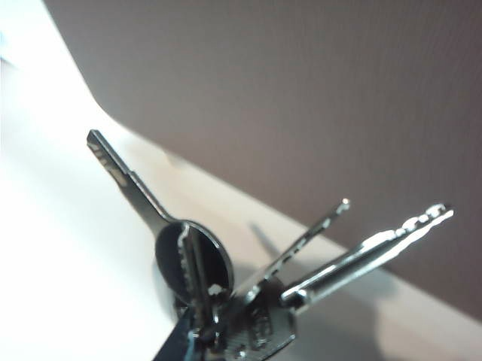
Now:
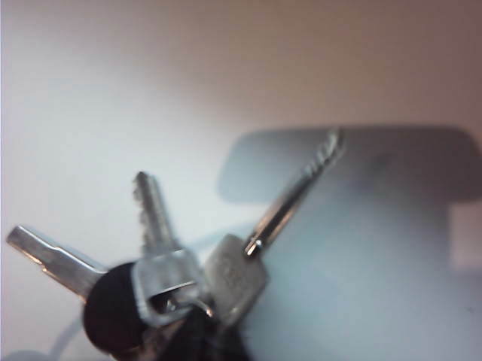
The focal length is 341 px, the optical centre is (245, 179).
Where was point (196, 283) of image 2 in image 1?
out of view
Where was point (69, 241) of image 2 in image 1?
out of view
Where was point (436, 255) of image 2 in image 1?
out of view
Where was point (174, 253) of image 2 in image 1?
out of view
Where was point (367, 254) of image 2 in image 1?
out of view
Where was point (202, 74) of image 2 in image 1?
hidden
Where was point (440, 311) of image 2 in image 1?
out of view
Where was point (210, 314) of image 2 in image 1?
on the gripper
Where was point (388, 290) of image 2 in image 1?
out of view
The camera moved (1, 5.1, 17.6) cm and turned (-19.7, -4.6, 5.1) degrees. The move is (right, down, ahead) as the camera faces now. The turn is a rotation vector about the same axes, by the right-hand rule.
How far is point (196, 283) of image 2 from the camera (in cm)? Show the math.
Match in image 1: out of view, so can't triangulate
Depth by eye ~ 10.6 cm
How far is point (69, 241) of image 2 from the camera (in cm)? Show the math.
Match in image 1: out of view, so can't triangulate
Depth by eye ~ 12.1 cm
